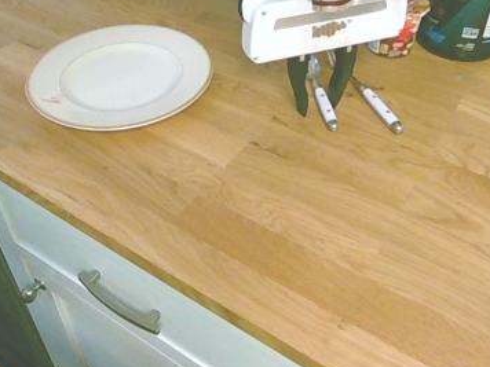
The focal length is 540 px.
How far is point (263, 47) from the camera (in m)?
0.608
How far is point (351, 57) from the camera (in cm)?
66.1
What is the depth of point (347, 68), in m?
0.669
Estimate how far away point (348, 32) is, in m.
0.630
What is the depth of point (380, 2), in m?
0.622
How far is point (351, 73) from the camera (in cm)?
67.6
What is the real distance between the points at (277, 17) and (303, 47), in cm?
5.3
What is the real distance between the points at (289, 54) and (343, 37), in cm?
6.7
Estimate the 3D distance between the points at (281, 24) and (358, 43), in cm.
11.1
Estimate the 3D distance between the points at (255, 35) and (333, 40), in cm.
9.9
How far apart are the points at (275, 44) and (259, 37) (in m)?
0.023
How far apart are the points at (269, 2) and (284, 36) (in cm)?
4.7
